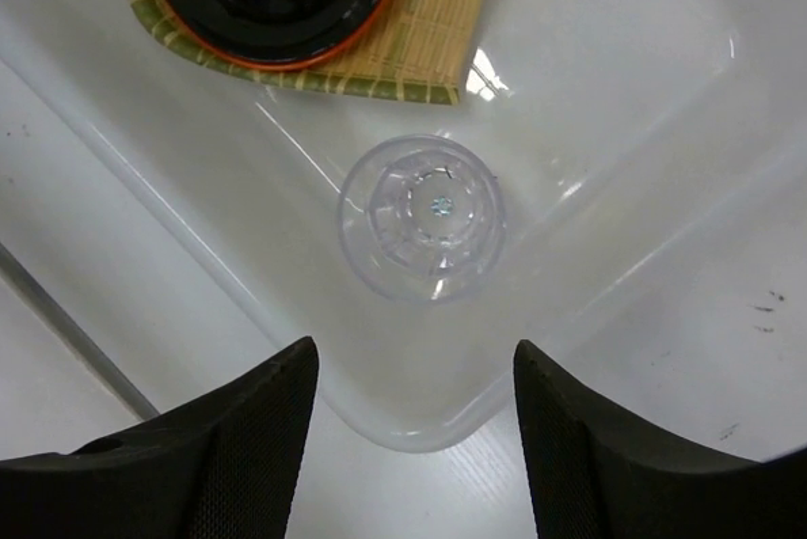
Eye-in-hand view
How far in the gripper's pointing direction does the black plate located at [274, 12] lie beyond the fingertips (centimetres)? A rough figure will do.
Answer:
22 cm ahead.
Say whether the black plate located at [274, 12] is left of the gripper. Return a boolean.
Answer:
true
